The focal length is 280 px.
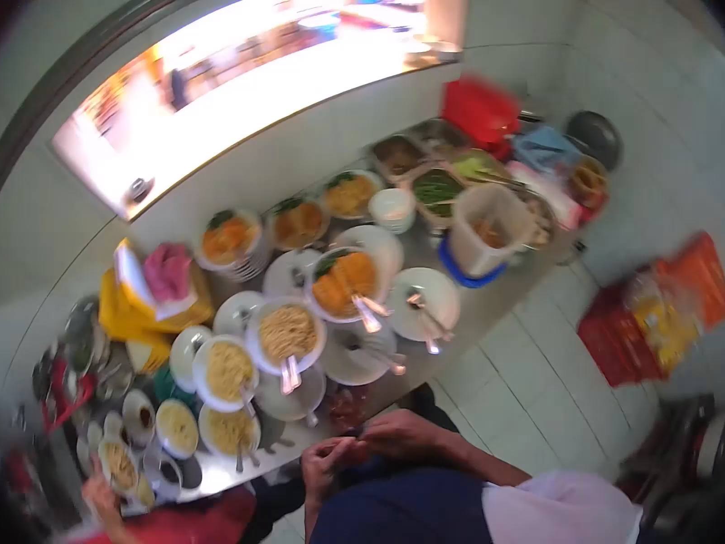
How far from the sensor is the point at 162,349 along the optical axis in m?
0.570

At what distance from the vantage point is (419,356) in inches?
23.91

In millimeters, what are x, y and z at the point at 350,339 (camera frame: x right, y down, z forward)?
(-28, 151, 611)

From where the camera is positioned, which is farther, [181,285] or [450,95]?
[450,95]

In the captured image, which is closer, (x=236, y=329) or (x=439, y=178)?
(x=236, y=329)

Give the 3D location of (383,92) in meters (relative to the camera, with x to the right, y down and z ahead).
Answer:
(0.063, -0.535, 0.705)

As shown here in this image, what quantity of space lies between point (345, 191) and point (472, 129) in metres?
0.428

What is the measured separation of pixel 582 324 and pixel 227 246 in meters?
1.829

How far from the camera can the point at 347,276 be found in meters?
0.602

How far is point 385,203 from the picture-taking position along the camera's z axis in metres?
0.659

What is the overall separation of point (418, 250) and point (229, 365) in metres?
0.586

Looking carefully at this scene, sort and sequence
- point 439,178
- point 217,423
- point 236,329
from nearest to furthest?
point 217,423, point 236,329, point 439,178

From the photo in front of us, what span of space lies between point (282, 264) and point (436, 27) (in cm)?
85.7

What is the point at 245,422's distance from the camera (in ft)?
1.795

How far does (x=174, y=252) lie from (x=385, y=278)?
1.772 feet

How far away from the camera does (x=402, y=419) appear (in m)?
0.378

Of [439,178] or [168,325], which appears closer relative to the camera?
[168,325]

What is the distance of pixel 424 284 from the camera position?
65.7 centimetres

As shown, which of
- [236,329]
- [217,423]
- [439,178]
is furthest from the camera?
[439,178]

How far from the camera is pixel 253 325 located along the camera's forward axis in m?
0.580

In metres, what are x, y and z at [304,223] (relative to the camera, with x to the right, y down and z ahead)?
(-0.162, -0.134, 0.754)

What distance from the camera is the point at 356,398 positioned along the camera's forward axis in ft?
1.891

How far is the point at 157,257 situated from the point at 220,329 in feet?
0.816
